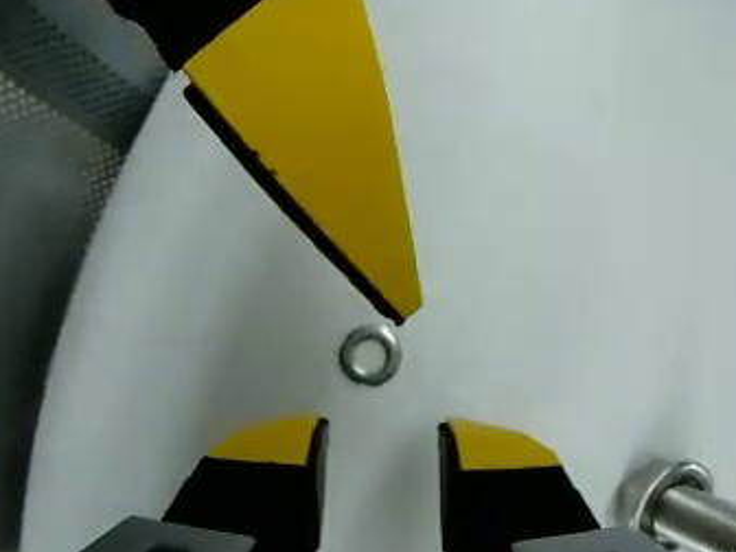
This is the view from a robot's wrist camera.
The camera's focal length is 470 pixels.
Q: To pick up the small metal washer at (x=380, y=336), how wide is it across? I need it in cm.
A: 2.0
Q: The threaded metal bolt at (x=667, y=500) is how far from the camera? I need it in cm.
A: 10.8
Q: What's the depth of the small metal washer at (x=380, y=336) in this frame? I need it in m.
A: 0.146
